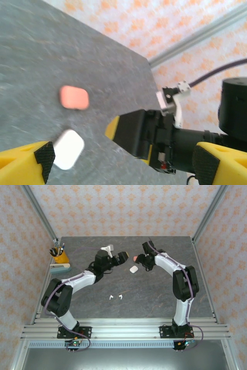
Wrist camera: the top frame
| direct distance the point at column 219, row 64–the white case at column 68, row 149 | 25.0 in |
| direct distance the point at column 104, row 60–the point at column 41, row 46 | 7.4 in |
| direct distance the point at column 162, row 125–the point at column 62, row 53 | 10.6 in |
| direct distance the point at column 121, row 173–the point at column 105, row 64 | 11.5 in |
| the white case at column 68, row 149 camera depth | 9.7 in |
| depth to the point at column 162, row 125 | 7.8 in |
